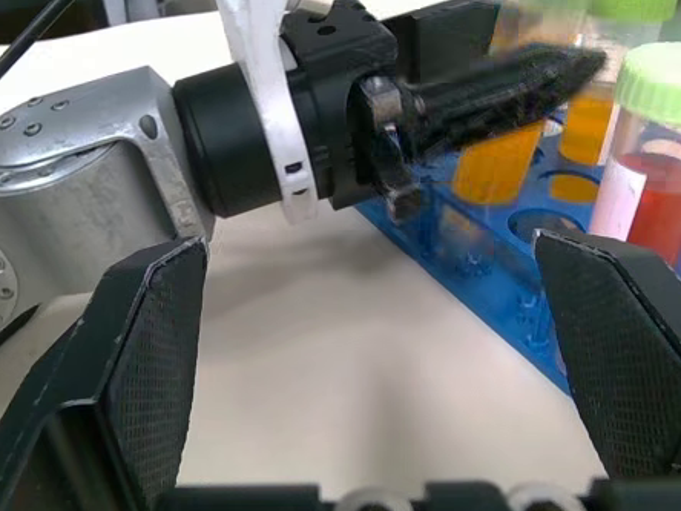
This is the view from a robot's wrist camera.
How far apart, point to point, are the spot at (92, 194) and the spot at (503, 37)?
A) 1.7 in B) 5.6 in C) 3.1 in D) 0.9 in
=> B
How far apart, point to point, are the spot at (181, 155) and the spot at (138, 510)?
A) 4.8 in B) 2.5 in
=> A
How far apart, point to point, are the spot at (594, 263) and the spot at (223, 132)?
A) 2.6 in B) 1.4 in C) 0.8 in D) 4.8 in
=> D
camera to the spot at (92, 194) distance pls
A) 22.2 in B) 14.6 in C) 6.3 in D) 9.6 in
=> C
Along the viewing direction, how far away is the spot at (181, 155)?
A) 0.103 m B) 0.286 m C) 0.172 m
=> C
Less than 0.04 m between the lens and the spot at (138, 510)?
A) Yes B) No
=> B
